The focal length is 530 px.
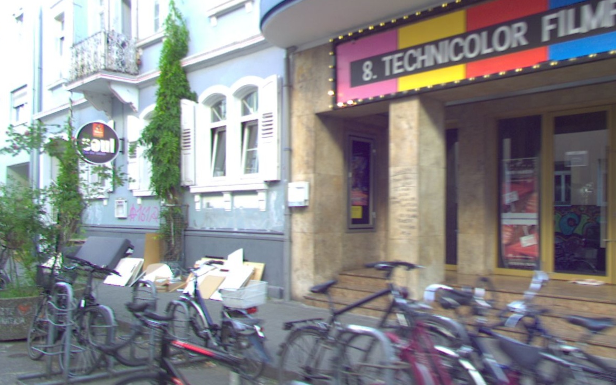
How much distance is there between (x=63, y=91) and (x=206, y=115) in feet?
26.0

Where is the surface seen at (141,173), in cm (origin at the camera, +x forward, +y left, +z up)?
(1293, 384, 42)

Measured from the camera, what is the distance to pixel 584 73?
5.65 m

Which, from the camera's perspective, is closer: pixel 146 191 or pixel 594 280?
pixel 594 280

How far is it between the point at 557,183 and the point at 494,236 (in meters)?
1.26

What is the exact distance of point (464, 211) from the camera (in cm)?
819

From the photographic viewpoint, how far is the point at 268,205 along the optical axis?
365 inches

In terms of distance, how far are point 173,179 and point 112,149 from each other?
10.4 ft

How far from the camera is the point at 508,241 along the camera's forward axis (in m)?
7.95

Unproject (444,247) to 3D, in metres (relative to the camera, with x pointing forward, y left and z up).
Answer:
(7.10, -1.89, -0.74)

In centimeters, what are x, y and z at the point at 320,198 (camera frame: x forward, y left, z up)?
(839, -22, -9)

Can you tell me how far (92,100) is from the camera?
1395cm

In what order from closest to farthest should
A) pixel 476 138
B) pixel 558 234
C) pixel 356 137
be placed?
pixel 558 234 < pixel 476 138 < pixel 356 137

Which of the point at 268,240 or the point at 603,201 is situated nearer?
the point at 603,201

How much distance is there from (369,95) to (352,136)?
169 cm

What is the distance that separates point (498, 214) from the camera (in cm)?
806

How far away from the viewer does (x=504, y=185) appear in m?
8.03

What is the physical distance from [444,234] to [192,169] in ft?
18.8

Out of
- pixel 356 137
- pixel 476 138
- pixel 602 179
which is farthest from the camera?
pixel 356 137

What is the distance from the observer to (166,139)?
1107 centimetres

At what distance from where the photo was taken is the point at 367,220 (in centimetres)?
930

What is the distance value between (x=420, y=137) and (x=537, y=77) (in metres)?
1.64
